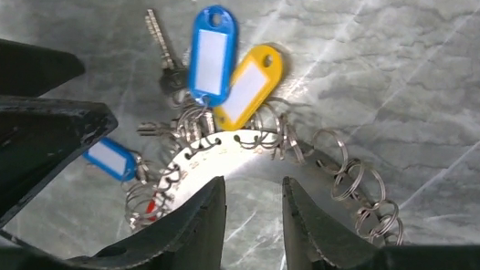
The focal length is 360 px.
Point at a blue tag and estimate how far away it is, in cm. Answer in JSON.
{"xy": [214, 43], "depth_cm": 17.2}
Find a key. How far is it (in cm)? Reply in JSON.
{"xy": [173, 78], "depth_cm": 19.2}
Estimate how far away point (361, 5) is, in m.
0.147
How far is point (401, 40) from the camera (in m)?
0.147
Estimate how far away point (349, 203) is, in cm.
17.9
